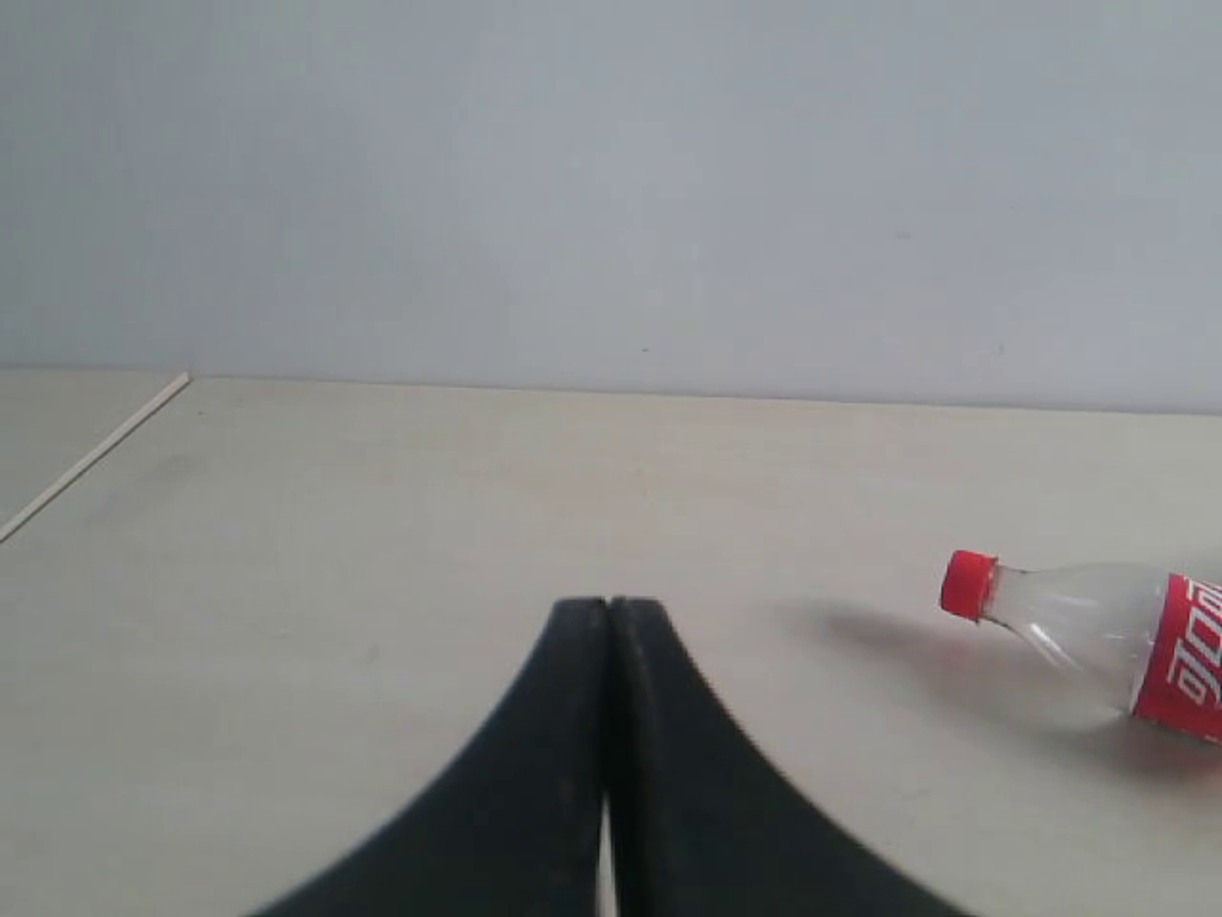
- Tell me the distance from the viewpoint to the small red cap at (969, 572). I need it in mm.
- 399 millimetres.
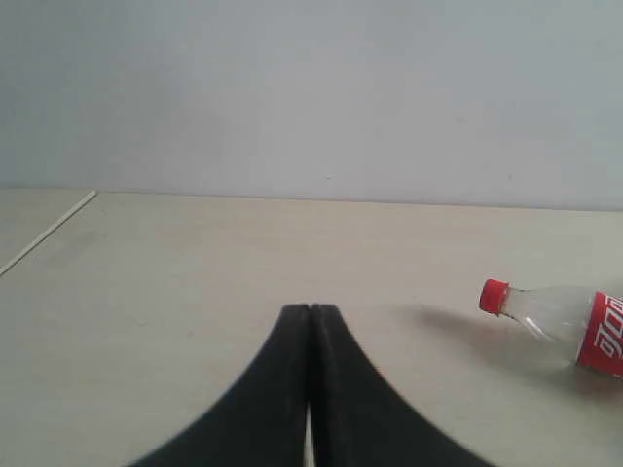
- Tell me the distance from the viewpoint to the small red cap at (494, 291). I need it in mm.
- 399 millimetres.
